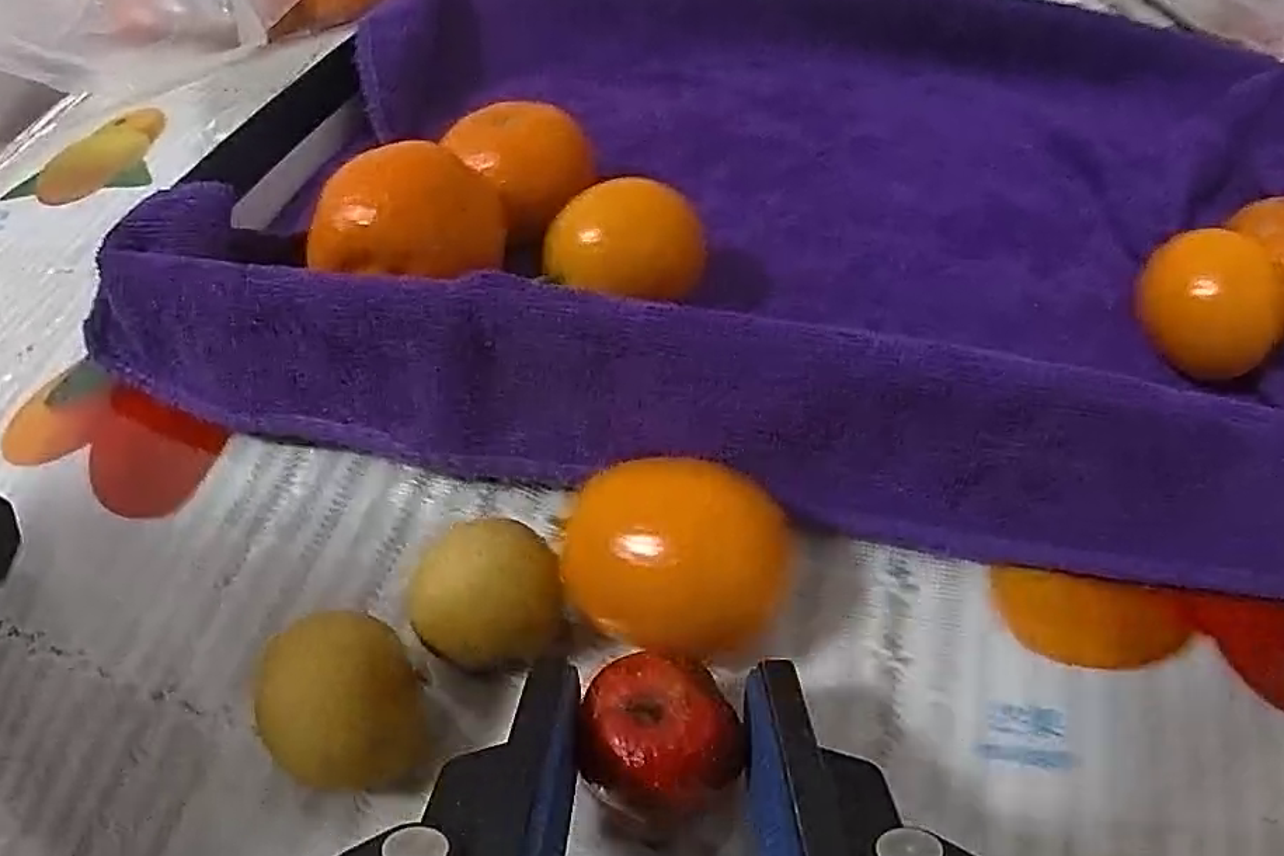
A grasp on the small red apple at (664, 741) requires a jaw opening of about 2.2 cm.
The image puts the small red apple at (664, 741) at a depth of 10.3 cm.
